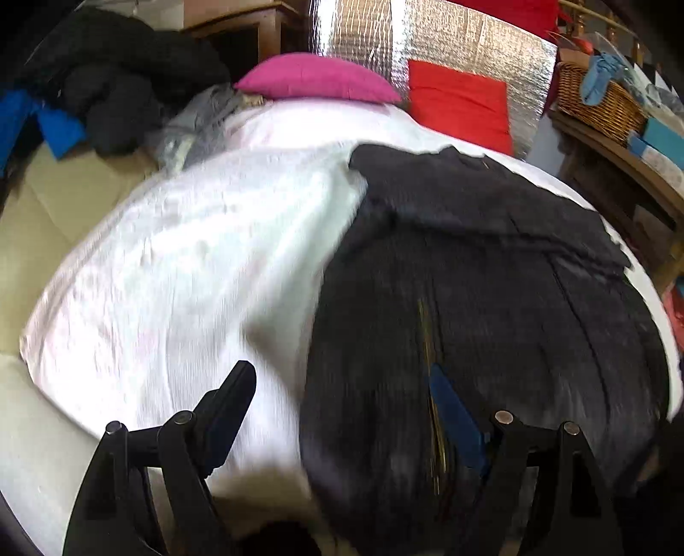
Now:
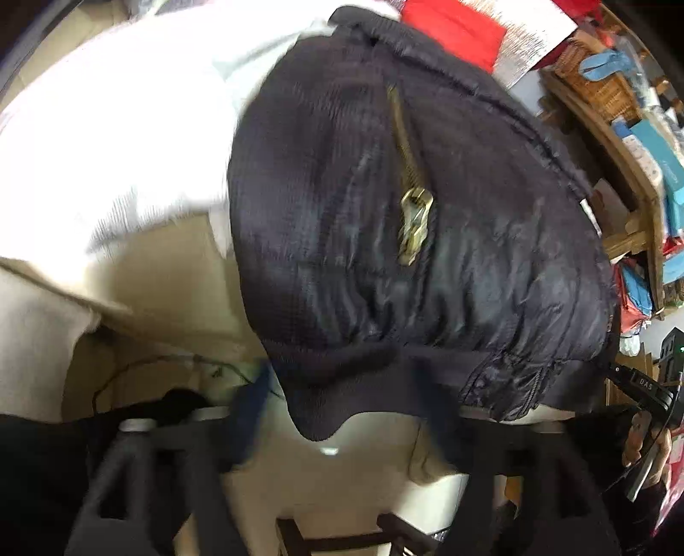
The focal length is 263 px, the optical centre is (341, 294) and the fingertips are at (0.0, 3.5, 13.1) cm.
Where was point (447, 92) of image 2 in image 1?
[478, 257]
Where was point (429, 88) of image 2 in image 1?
[460, 262]
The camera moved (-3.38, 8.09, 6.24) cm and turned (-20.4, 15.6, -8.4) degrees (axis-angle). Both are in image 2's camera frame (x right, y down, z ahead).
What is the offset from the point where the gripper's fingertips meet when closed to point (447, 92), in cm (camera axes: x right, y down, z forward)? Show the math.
Same point in image 1: (478, 257)
Lens distortion: too large to triangulate
Depth by eye ≈ 17.0 cm
Right of the camera ≈ 9.6 cm
Down from the camera ≈ -18.2 cm
Offset = (right, down, depth) - fingertips = (9.6, -18.2, 17.0) - (0.0, 3.5, 13.1) = (9.6, -21.7, 3.9) cm
If I closed now, would that point be between the fingertips? no
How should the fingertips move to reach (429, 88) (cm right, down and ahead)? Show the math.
Same point in image 1: (460, 262)
Lens distortion: too large to triangulate
Depth by eye ≈ 15.6 cm
Right of the camera ≈ 7.2 cm
Down from the camera ≈ -16.8 cm
Offset = (right, down, depth) - fingertips = (7.2, -16.8, 15.6) - (0.0, 3.5, 13.1) = (7.2, -20.3, 2.5) cm
If I closed now, would that point be between the fingertips? no
